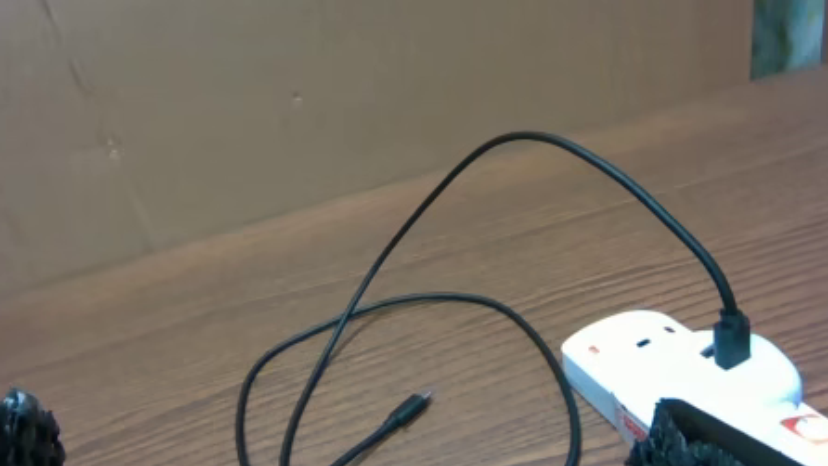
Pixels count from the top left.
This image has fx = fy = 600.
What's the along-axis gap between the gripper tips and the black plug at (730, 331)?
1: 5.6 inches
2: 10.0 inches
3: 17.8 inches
1
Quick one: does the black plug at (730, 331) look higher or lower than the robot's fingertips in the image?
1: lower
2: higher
2
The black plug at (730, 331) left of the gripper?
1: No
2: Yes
1
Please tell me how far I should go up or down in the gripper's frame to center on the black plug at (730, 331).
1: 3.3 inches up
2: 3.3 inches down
2
